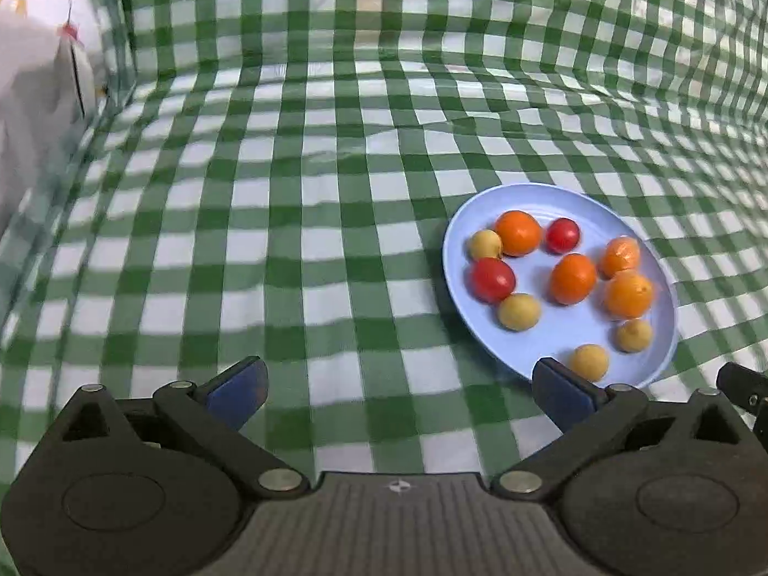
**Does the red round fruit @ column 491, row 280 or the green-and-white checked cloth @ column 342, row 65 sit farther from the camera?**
the green-and-white checked cloth

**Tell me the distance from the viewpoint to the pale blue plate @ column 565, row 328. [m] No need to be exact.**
0.28 metres

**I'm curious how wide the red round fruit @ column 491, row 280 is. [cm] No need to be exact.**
3 centimetres

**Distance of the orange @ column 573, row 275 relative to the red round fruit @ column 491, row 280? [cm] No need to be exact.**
6 centimetres

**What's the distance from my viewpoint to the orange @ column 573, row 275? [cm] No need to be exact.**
27 centimetres

